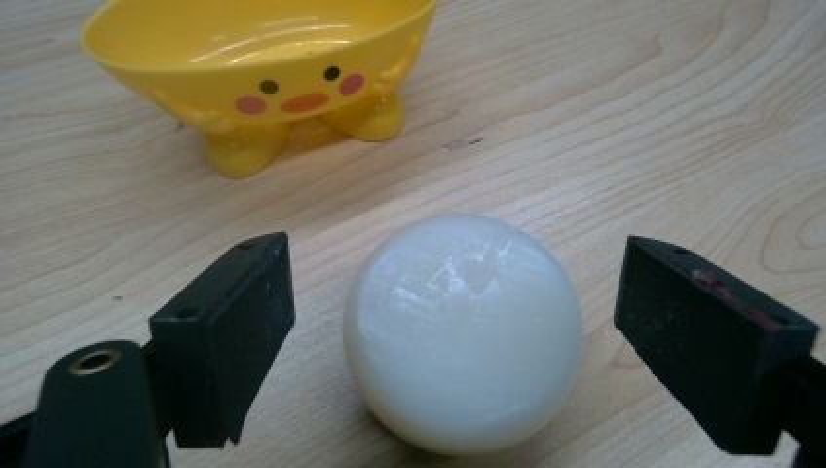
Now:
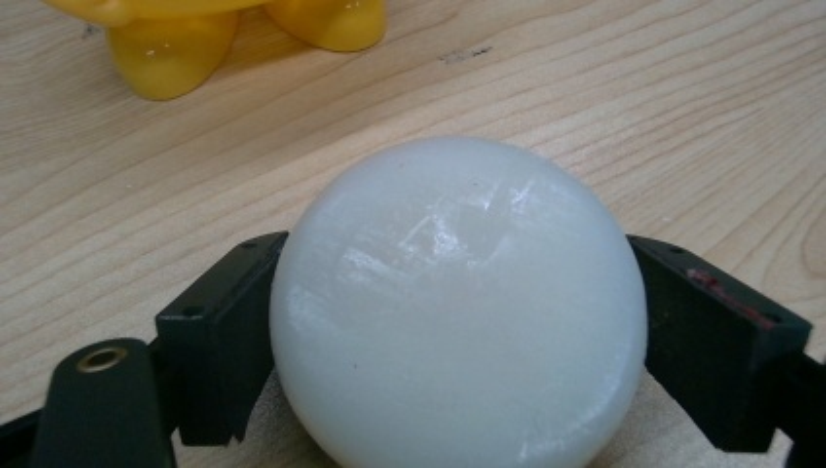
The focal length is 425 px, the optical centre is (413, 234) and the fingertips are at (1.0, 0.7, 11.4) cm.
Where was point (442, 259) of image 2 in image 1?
[454, 294]
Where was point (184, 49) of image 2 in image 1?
[257, 141]
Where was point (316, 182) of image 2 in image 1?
[356, 240]
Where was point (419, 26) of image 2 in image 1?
[429, 121]
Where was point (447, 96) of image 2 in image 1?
[450, 175]
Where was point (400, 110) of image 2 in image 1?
[416, 185]
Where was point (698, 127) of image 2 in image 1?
[636, 199]
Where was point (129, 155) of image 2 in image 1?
[217, 219]
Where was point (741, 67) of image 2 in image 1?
[668, 153]
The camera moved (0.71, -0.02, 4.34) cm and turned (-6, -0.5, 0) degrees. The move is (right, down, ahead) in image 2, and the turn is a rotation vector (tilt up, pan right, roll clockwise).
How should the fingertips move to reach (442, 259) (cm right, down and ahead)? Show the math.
In image 1: (454, 294)
Lens distortion: small, but the shift is too small to rely on once the turn is undone
Depth ≈ 6.7 cm
Right of the camera = (x - centre x) · depth / focal length = (442 - 413) · 6.7 / 425 = 0.5 cm
Down from the camera = (y - centre y) · depth / focal length = (259 - 234) · 6.7 / 425 = 0.4 cm
From the fingertips = (right, down, depth) - fingertips = (0.5, 0.4, 6.7) - (1.0, 0.7, 11.4) = (-0.5, -0.3, -4.7) cm
If I closed now, would that point be between the fingertips? maybe
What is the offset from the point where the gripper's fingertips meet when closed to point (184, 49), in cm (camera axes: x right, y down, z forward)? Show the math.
In image 1: (257, 141)
Lens distortion: small
Corrected for the turn = (257, 141) rotated by (6, 0.5, 0) degrees = (257, 93)
Disparity in x = 257 - 184 = 73 px
Pixels from centre = 257 - 413 = -156 px
Depth = (focal length · move right - pixels from centre · move ahead) / disparity = (425 · 0.71 - (-156) · 4.34) / 73 = (301.75 - (-677.04)) / 73 = 978.79 / 73 = 13.4 cm
Right of the camera = (x - centre x) · depth / focal length = (184 - 413) · 13.4 / 425 = -7.2 cm
Down from the camera = (y - centre y) · depth / focal length = (49 - 234) · 13.4 / 425 = -5.8 cm
From the fingertips = (right, down, depth) - fingertips = (-7.2, -5.8, 13.4) - (1.0, 0.7, 11.4) = (-8.2, -6.5, 2.0) cm
If I closed now, would that point be between the fingertips? no
